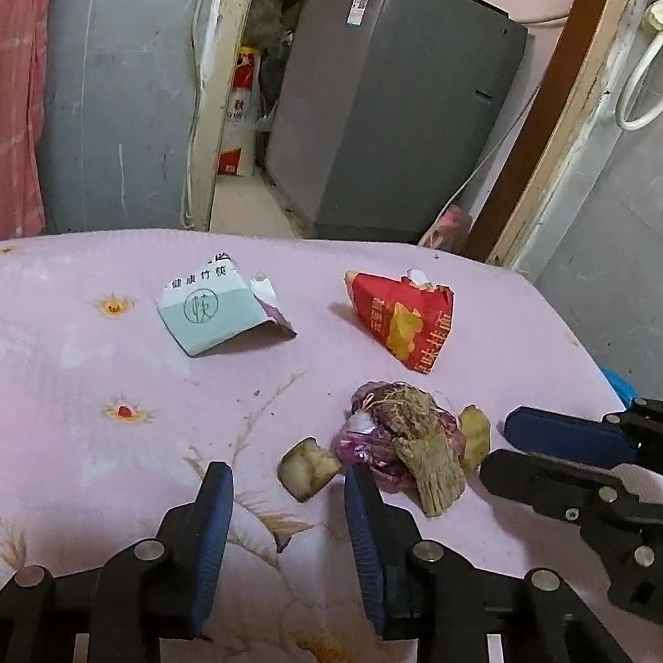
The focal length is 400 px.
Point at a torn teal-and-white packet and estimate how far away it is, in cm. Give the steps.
Location: (217, 313)
Edge pixels: (175, 342), (255, 295)
Size in pixels = sqrt((255 - 175)^2 + (342 - 295)^2) = 93 px
True size ≈ 3.6 cm
Distance = focal length * true size / size in pixels = 400 * 3.6 / 93 = 15.5 cm
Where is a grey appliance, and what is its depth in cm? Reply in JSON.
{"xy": [388, 113], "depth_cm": 84.3}
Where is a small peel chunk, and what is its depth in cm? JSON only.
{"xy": [307, 469], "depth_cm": 12.6}
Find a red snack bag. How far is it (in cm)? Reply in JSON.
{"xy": [405, 320], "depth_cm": 16.2}
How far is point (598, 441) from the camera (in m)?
0.122
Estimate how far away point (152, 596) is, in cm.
6.6
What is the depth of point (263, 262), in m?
0.199
